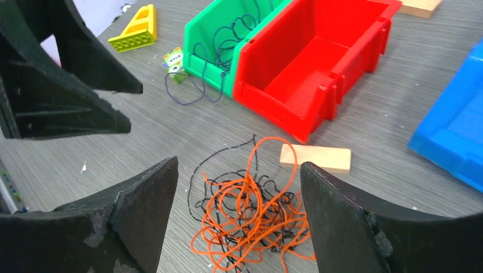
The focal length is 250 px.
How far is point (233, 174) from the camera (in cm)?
30.7
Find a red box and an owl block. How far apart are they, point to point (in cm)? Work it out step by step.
Red box: at (309, 55), depth: about 36.3 cm
Owl block: at (173, 58), depth: about 43.4 cm
Offset in the image plane: about 22.2 cm
Depth offset = 43.4 - 36.3 = 7.1 cm
Distance = sqrt(offset in the image plane^2 + depth offset^2) = sqrt(22.2^2 + 7.1^2) = 23.3 cm
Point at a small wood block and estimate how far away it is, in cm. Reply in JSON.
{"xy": [331, 158], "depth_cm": 26.4}
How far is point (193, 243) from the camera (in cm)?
27.7
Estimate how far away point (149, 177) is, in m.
0.11
